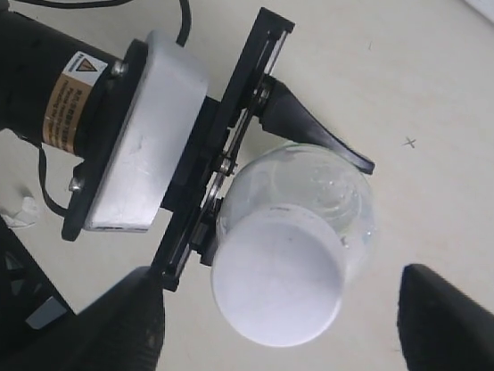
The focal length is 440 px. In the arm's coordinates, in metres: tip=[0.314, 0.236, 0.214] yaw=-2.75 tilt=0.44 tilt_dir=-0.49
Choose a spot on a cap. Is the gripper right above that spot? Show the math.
Cap: pixel (276, 286)
Where the gripper would land: (289, 292)
Offset right in the image ≈ -0.004 m
Offset up in the image ≈ 0.001 m
Image right, in the arm's axes = (cos(yaw), sin(yaw)) = (cos(-2.75), sin(-2.75)) = (-0.924, -0.382)
Image up, in the arm's axes = (-sin(yaw), cos(yaw)) = (0.382, -0.924)
Move = offset right · image right + offset up · image up = -0.004 · (-0.924, -0.382) + 0.001 · (0.382, -0.924) = (0.004, 0.001) m
Target = tip + move = (0.314, 0.236) + (0.004, 0.001) = (0.318, 0.237) m
Length of the move = √(0.004² + 0.001²) = 0.004 m
Lined up (within 0.02 m)? 0.004 < 0.02, so yes
